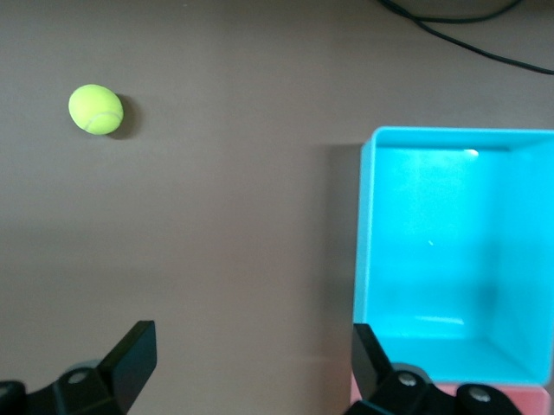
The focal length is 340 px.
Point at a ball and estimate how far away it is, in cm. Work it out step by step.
Position in the image: (95, 110)
Endpoints: (88, 133), (103, 87)
Apparent span = √((103 − 88)² + (133 − 87)²) = 48 px
Real span ≈ 6.7 cm
Depth = focal length × real span ÷ apparent span = 340 × 6.7 ÷ 48 = 47.5 cm
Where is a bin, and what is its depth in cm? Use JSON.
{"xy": [367, 259], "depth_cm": 41.1}
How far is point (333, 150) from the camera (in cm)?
49.7
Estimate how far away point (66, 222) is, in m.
0.51
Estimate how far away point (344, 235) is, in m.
0.51
